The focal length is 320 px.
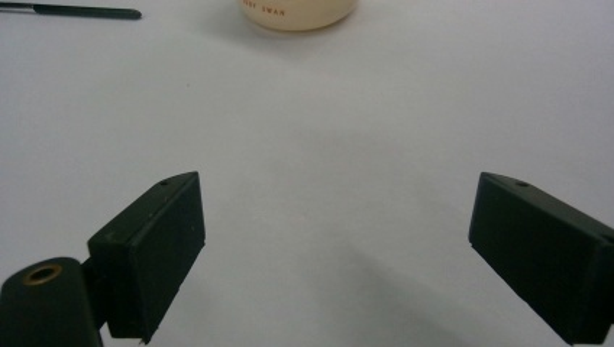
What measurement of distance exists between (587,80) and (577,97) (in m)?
0.020

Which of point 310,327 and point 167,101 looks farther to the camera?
point 167,101

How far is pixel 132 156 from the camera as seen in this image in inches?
7.15

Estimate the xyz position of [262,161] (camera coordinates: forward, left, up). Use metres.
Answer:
(0.175, 0.024, 0.007)

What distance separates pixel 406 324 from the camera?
12.6 cm

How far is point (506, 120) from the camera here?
182 mm

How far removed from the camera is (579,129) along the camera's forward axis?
0.176 meters

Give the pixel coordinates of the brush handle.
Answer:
[80, 12]

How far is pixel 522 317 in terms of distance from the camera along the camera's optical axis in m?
0.125

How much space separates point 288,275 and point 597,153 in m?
0.174

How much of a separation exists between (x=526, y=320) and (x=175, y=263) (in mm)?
134

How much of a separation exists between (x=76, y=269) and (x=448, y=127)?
0.181 meters

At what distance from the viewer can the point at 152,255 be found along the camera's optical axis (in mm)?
66

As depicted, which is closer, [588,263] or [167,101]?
[588,263]

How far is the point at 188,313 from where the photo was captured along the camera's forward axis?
0.433 ft

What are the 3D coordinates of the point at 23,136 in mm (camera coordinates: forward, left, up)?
(195, 176, 23)

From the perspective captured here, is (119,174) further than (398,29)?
No

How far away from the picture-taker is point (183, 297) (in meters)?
0.135
